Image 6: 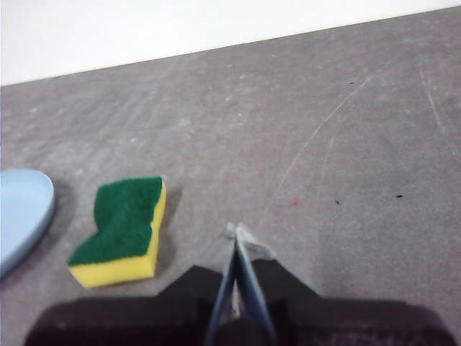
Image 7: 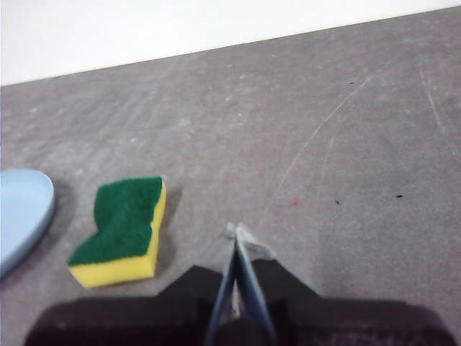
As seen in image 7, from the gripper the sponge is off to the left.
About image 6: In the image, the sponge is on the left.
